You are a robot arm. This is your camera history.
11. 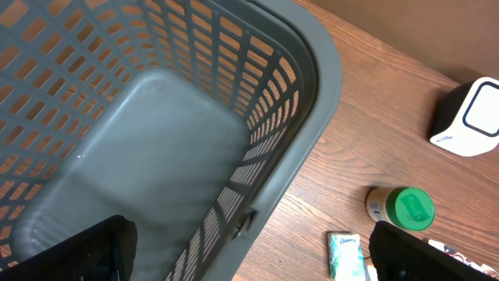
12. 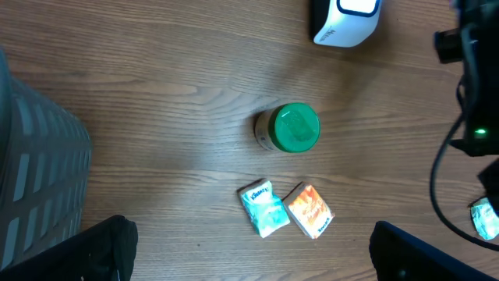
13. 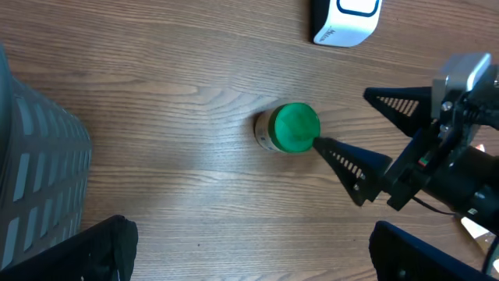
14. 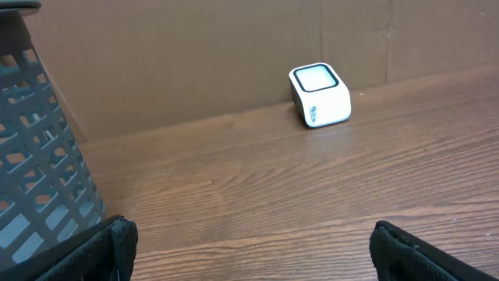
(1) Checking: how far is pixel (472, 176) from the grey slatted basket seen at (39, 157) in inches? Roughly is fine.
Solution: 19
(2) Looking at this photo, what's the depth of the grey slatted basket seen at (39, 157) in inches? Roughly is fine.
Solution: 9
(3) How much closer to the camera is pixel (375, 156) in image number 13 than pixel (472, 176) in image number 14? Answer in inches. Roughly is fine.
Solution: 3
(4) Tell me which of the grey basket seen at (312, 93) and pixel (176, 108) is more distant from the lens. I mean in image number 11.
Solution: pixel (176, 108)
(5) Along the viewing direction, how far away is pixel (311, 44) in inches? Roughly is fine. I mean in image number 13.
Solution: 17
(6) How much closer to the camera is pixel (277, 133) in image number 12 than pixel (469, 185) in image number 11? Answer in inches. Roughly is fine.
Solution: 7
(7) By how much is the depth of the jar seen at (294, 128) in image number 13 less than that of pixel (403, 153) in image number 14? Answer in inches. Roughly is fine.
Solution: 2
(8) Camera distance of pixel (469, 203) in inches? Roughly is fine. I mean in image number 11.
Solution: 19
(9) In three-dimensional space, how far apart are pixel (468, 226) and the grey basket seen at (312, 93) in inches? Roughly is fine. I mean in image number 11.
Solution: 20
